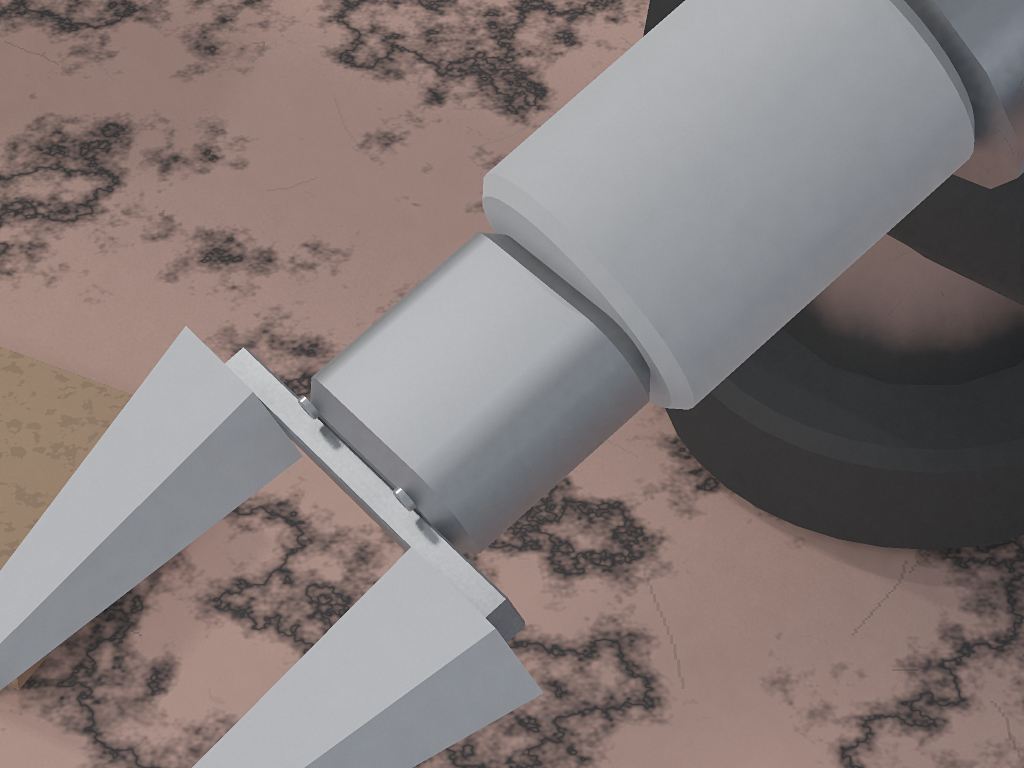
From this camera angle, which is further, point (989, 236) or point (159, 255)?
point (159, 255)

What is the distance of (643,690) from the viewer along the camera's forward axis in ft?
2.304

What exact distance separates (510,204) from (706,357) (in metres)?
0.045

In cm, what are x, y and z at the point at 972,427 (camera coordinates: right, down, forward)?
(11.4, 1.1, 72.0)

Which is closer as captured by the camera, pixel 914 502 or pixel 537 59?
pixel 914 502

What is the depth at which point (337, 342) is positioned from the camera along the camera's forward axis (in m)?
0.796

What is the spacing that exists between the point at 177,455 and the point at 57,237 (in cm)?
29.4

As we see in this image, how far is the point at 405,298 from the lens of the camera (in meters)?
0.547

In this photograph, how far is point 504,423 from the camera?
519mm

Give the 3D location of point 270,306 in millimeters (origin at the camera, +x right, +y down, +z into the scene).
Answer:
(-67, -22, 807)

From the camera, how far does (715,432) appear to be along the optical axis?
0.741 metres

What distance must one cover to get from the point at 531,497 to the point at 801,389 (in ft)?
0.711

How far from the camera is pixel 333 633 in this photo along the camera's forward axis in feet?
1.664

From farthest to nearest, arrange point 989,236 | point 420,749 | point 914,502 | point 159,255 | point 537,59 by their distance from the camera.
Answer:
point 537,59 → point 159,255 → point 914,502 → point 989,236 → point 420,749

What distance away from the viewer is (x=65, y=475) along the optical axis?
71.9cm

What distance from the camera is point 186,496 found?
552 mm

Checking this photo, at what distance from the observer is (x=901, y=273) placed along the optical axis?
70.7 cm

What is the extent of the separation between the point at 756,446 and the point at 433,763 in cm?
11.8

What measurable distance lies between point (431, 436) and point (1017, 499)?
0.248m

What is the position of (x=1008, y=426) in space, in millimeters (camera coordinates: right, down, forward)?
(123, 11, 720)

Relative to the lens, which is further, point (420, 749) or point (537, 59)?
point (537, 59)

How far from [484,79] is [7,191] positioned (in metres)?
0.149

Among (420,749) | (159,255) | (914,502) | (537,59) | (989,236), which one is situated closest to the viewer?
(420,749)
